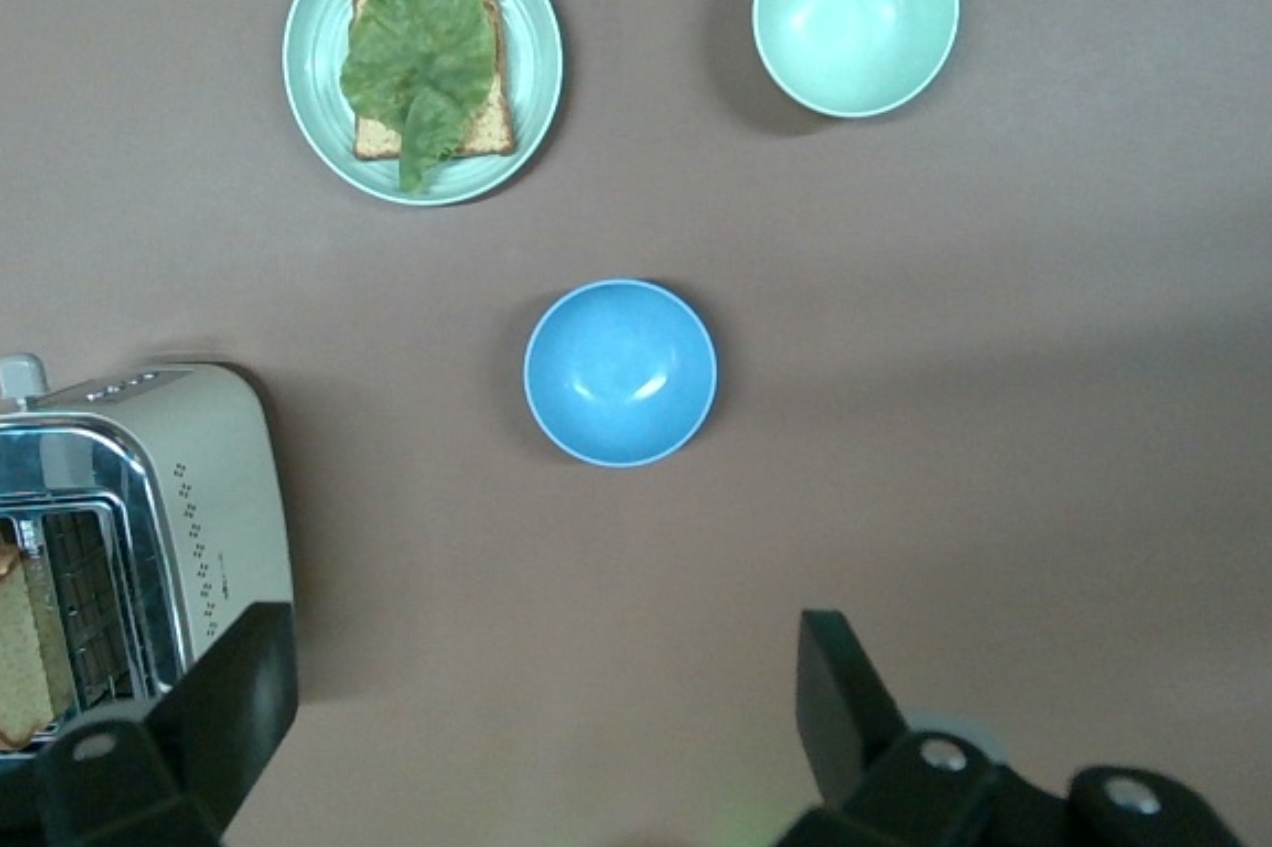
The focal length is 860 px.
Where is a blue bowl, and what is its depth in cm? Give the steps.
Location: (622, 362)
Opposite edges: (525, 372), (715, 372)
Size in pixels = 715 - 525 = 190 px
Actual size ≈ 13.8 cm
Distance = focal length × actual size / size in pixels = 860 × 13.8 / 190 = 62.5 cm
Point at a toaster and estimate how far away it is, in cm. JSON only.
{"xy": [133, 484], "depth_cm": 49.9}
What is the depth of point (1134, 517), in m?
0.662
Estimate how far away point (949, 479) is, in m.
0.663
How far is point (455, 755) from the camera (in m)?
0.712
